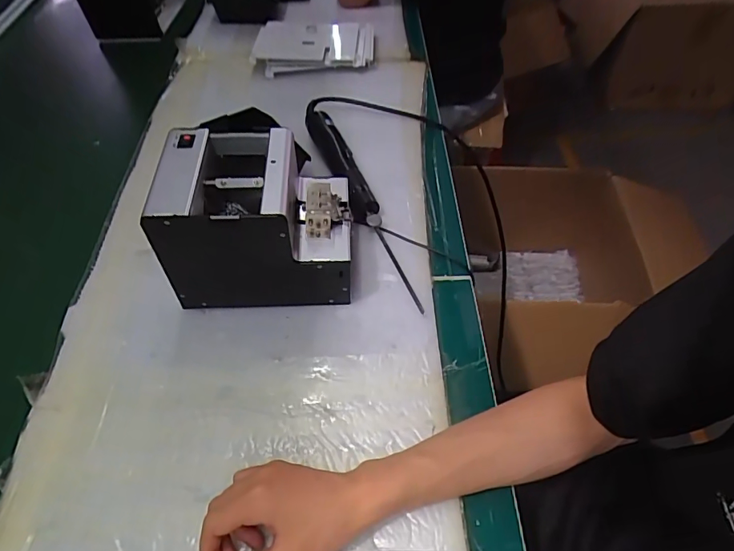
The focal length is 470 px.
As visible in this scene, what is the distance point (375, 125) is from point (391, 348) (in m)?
0.401

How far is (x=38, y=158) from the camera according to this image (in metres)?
1.241

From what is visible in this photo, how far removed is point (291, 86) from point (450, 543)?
2.348ft

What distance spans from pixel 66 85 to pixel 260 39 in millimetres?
549

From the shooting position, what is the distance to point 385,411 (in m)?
0.442

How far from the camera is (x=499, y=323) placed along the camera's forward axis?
2.820ft

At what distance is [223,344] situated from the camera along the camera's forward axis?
0.486 metres

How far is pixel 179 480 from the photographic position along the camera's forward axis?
15.93 inches

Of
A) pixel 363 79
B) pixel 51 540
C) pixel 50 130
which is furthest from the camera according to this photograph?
pixel 50 130

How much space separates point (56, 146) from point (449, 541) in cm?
131.6

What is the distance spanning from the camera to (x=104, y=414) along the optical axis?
1.445ft

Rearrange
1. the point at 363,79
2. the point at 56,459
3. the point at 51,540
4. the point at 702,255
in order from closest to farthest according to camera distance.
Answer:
the point at 51,540 → the point at 56,459 → the point at 363,79 → the point at 702,255

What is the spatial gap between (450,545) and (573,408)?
148 mm

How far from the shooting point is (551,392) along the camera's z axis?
0.400 metres

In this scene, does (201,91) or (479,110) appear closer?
(201,91)

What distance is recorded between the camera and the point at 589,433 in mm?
384

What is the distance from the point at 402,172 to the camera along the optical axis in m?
0.850

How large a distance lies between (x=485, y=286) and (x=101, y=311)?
0.940 m

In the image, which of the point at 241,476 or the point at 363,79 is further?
the point at 363,79

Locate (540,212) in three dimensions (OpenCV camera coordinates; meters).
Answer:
(0.467, -0.170, 1.274)

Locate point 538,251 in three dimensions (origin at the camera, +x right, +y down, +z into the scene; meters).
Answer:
(0.487, -0.067, 1.341)

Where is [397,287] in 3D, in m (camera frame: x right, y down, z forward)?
(0.034, 0.013, 0.530)

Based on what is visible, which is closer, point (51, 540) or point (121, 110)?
point (51, 540)
